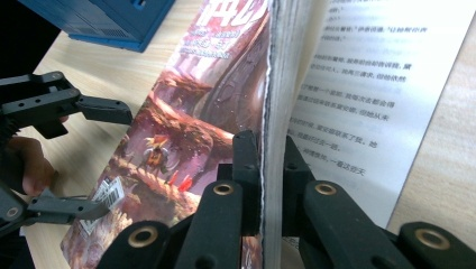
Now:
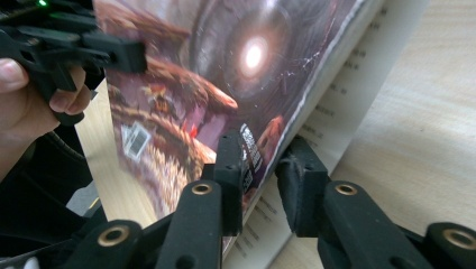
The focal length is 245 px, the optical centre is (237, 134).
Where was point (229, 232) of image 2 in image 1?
on the gripper
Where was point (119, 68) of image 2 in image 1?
moved
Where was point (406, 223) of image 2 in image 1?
hidden
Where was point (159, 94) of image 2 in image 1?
moved
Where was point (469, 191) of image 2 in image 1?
[447, 185]
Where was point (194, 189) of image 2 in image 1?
on the gripper
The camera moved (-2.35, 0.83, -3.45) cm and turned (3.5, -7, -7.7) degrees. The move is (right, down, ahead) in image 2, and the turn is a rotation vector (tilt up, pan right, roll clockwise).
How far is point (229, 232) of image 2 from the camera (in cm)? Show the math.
Same point in image 1: it moves with the camera, so can't triangulate
Depth ~ 8.0 cm
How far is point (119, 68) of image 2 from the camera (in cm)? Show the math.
Same point in image 1: it moved, so can't triangulate
Depth ~ 17.0 cm
